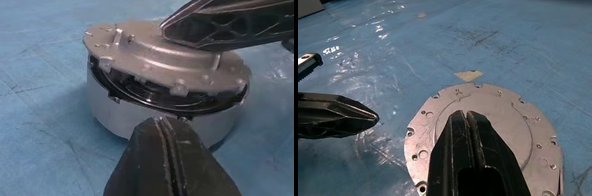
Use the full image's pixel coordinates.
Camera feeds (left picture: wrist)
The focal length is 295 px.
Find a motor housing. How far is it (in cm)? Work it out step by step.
Pixel: (113, 109)
Endpoints: (86, 73), (248, 91)
Size in the image = √((248 − 86)² + (91 − 73)²) = 163 px
Real size ≈ 8.9 cm
Depth = focal length × real size ÷ size in the image = 295 × 8.9 ÷ 163 = 16.1 cm
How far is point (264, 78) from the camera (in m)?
0.245
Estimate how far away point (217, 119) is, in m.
0.151
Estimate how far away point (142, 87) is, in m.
0.148
